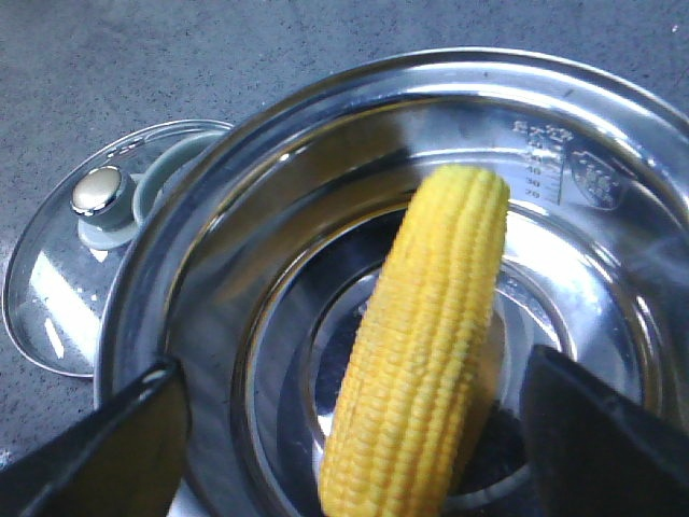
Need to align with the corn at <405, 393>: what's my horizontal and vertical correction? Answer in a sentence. To face the corn at <405, 393> head-on, the hand should translate 0.02 m right and 0.03 m down.
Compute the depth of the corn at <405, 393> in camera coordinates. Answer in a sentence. In this image, the depth of the corn at <405, 393> is roughly 0.17 m.
